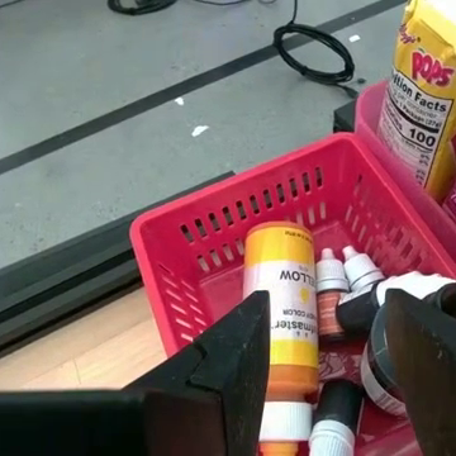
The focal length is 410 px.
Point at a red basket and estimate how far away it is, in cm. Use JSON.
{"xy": [324, 188], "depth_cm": 20.8}
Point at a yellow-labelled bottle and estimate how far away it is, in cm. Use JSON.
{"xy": [279, 246], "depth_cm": 18.8}
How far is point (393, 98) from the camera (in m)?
0.157
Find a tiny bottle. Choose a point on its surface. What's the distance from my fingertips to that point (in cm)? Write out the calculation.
Where the fingertips would meet: pixel (325, 303), depth ≈ 11.0 cm
Tiny bottle: pixel (332, 431), depth ≈ 15.0 cm
Forward = object depth - fingertip depth = 15.0 - 11.0 = 4.0 cm
Right of the fingertips ≈ 0.7 cm
Down from the fingertips ≈ 5.4 cm
Distance = √(forward² + right² + down²) = √(4.0² + 0.7² + 5.4²) = 6.8 cm
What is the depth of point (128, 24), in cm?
168.0
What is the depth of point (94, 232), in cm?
63.8
